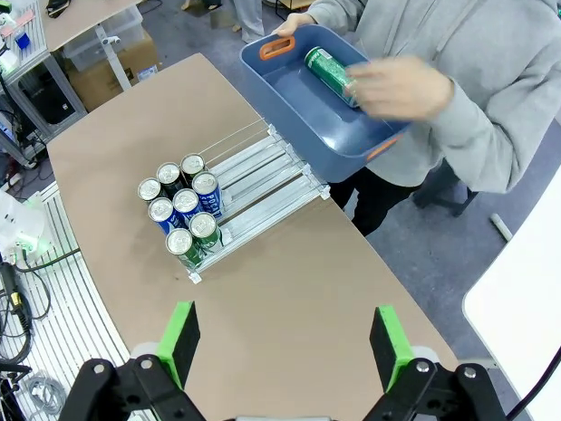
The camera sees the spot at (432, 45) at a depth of 49.5 centimetres.
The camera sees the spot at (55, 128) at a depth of 169.3 centimetres.
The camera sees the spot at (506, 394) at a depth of 131.4 centimetres.
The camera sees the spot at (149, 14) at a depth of 240.7 centimetres.
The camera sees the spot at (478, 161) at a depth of 47.4 centimetres.
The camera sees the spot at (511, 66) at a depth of 41.4 centimetres.
